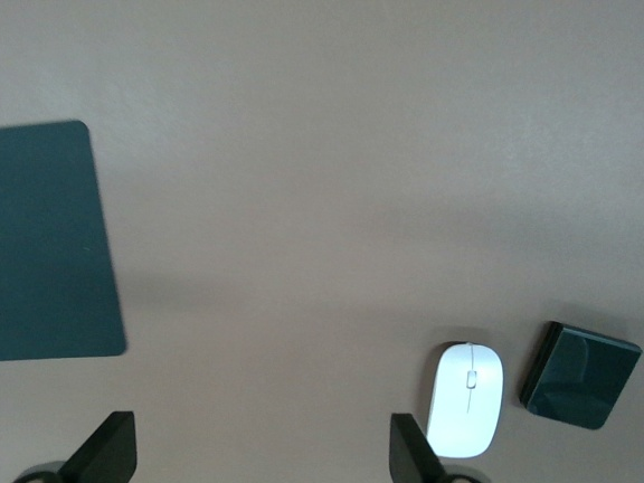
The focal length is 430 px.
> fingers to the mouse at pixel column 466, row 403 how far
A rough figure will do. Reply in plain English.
Distance from the fingertips to the mouse at pixel column 466, row 403: 26 cm.
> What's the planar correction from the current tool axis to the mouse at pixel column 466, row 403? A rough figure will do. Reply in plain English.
Move 16 cm to the right and 7 cm down.
